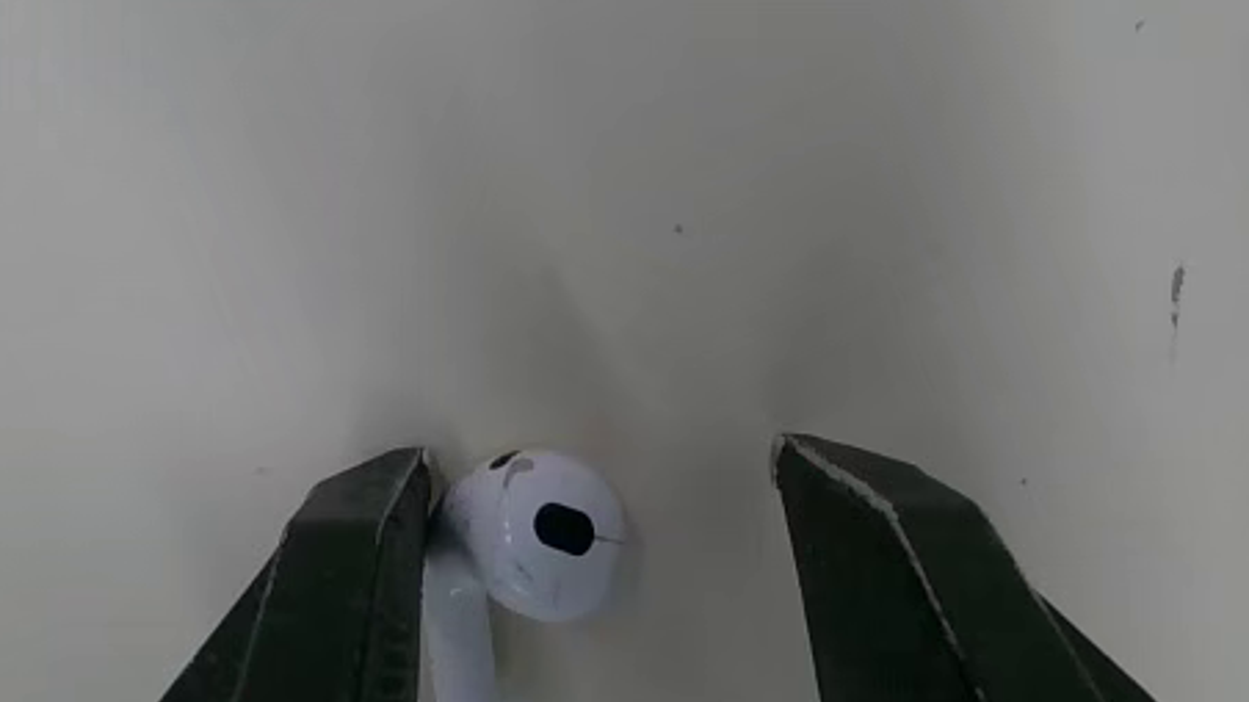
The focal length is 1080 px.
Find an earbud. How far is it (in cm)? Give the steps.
Position in the image: (531, 532)
Edge pixels: (431, 659), (589, 471)
Span in pixels = sqrt((589 - 431)**2 + (659 - 471)**2) = 246 px
Physical span ~ 2.3 cm
Distance = focal length * physical span / span in pixels = 1080 * 2.3 / 246 = 10.1 cm
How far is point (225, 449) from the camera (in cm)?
9.9
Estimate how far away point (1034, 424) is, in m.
0.106
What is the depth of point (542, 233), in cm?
9.7
